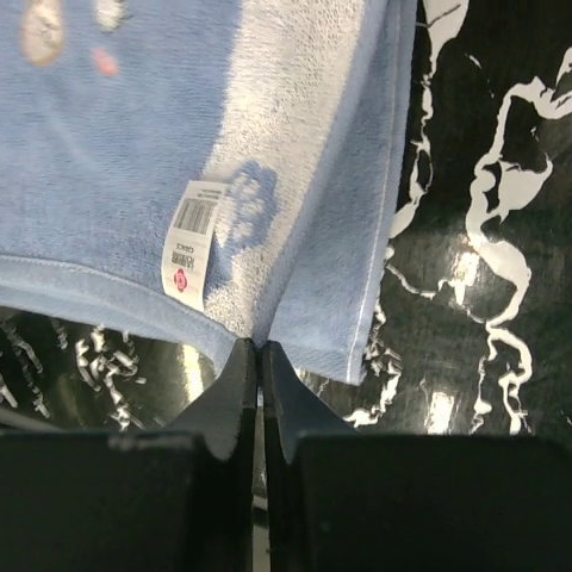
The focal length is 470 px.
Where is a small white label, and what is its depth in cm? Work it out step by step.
Location: (191, 231)
Opposite edges: (179, 301), (202, 182)
Span in the image = sqrt((202 - 179)^2 + (301 - 182)^2) = 121 px
Real span: about 5.1 cm
Depth = focal length * real span / span in the image = 470 * 5.1 / 121 = 19.8 cm
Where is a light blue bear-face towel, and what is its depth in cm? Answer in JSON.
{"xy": [37, 179], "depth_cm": 21.7}
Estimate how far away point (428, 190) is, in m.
0.168
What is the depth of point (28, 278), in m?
0.238
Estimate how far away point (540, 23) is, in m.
0.134
